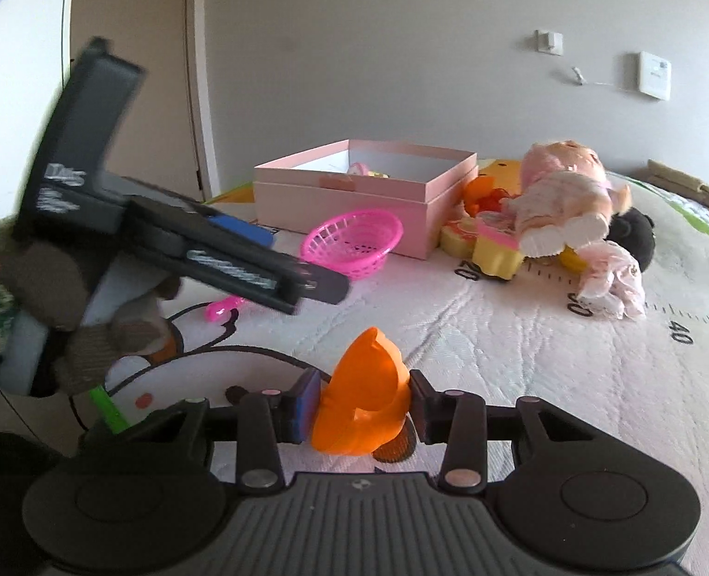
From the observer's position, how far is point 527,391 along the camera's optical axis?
0.17 meters

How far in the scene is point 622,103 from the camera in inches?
30.67

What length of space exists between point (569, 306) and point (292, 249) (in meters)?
0.25

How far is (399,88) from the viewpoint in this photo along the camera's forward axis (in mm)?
1103

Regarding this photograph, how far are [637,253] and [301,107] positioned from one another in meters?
1.36

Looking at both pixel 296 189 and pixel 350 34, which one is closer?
pixel 296 189

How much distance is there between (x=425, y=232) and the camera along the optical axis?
279 mm

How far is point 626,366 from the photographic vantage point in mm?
169

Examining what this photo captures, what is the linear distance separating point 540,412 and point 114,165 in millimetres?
1547

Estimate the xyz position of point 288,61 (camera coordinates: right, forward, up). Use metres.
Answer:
(-0.276, 1.189, 0.936)

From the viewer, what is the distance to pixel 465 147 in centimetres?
112.5

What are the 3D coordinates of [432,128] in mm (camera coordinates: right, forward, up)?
(281, 1137, 580)

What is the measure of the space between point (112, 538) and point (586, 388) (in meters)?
0.22

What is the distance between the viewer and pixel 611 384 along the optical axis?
0.525 ft

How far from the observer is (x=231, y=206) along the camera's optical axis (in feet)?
1.46

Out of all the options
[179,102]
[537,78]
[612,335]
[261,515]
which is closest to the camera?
[261,515]

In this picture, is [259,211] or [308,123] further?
[308,123]

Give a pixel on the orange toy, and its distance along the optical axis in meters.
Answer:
(363, 399), 0.116 meters
